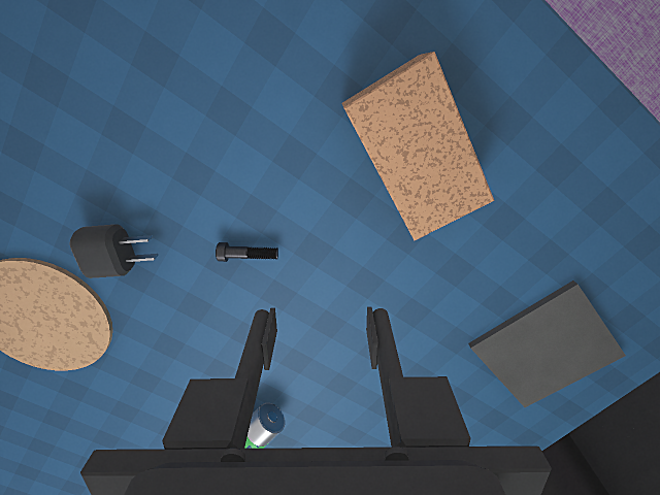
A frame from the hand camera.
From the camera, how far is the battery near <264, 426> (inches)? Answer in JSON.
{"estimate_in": 11}
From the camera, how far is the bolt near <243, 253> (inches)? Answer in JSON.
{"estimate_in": 9}
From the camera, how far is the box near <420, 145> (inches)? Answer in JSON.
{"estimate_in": 7}
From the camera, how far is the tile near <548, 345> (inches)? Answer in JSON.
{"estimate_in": 10}
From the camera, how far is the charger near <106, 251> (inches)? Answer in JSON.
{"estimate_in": 8}
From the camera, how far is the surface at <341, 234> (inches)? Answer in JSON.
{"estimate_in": 9}
